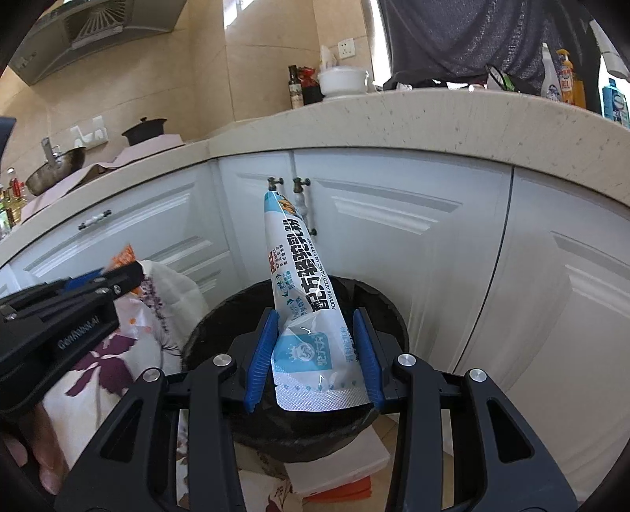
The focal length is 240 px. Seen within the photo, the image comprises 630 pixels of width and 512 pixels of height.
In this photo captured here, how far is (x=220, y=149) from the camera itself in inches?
22.49

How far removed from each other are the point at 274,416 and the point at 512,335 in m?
0.33

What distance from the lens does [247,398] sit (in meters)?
0.06

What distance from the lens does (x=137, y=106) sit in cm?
77.1

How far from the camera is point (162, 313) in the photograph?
32.0cm

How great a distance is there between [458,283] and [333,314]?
0.728 feet

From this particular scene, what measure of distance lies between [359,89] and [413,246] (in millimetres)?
667

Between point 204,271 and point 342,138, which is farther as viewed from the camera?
point 204,271

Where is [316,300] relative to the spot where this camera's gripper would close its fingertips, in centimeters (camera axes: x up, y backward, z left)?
(1.5, 1.7, 0.1)

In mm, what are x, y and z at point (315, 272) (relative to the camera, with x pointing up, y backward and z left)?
(-9, -123, 0)

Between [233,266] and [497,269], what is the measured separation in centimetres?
79.4

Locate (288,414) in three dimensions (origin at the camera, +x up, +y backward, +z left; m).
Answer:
(-0.220, -0.280, 0.038)

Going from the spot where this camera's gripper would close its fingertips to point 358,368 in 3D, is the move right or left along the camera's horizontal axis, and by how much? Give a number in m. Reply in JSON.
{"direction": "right", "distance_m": 0.017}

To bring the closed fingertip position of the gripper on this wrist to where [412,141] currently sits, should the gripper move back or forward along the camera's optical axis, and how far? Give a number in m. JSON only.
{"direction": "forward", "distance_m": 0.074}

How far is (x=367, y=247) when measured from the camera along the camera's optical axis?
0.35 metres

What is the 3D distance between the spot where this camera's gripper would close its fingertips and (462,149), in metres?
0.18

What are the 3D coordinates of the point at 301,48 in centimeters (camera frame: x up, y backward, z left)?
(86.2, -74.7, 6.1)

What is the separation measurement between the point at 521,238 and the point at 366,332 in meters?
0.20

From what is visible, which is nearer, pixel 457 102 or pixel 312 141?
pixel 457 102

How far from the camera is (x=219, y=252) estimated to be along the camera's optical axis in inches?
30.75

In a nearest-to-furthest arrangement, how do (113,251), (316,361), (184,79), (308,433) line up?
(316,361) → (308,433) → (113,251) → (184,79)

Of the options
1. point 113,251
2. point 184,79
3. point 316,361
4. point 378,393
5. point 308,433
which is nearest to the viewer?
point 378,393

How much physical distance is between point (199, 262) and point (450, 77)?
1.03 m

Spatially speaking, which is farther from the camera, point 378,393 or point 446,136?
point 446,136

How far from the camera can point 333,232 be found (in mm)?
400

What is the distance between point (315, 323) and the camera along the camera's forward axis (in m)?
0.10

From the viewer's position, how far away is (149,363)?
196mm
